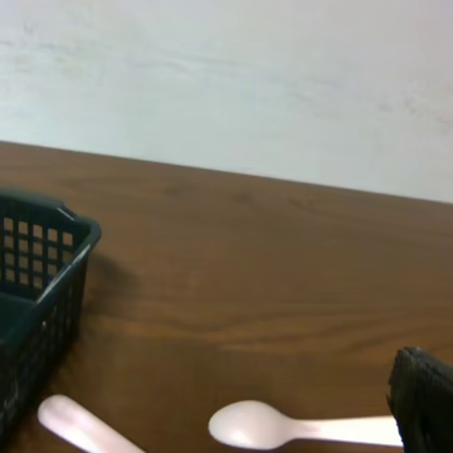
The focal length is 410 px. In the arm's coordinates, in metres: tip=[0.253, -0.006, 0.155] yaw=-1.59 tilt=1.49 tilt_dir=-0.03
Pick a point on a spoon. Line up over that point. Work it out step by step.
Spoon: pixel (248, 425)
Where the gripper would land: below the picture
Error right in the picture ≈ 0.047 m
Error up in the picture ≈ 0.099 m
Picture right, in the arm's axes = (cos(yaw), sin(yaw)) = (cos(-1.59), sin(-1.59)) = (-0.019, -1.000)
Picture up, in the arm's axes = (-sin(yaw), cos(yaw)) = (1.000, -0.019)
Move = error right * picture right + error up * picture up = 0.047 * (-0.019, -1.000) + 0.099 * (1.000, -0.019) = (0.098, -0.049) m
Goal = tip + move = (0.253, -0.006) + (0.098, -0.049) = (0.351, -0.055) m
Distance to move = sqrt(0.098^2 + (-0.049)^2) = 0.110 m
Already lined up (within 0.02 m)? 0.110 >= 0.02, so no
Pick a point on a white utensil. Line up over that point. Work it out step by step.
White utensil: pixel (64, 415)
Where the gripper would land: below the picture
Error right in the picture ≈ -0.070 m
Error up in the picture ≈ 0.098 m
Picture right, in the arm's axes = (cos(yaw), sin(yaw)) = (cos(-1.59), sin(-1.59)) = (-0.019, -1.000)
Picture up, in the arm's axes = (-sin(yaw), cos(yaw)) = (1.000, -0.019)
Move = error right * picture right + error up * picture up = -0.070 * (-0.019, -1.000) + 0.098 * (1.000, -0.019) = (0.099, 0.068) m
Goal = tip + move = (0.253, -0.006) + (0.099, 0.068) = (0.352, 0.062) m
Distance to move = sqrt(0.099^2 + 0.068^2) = 0.120 m
Already lined up (within 0.02 m)? 0.120 >= 0.02, so no
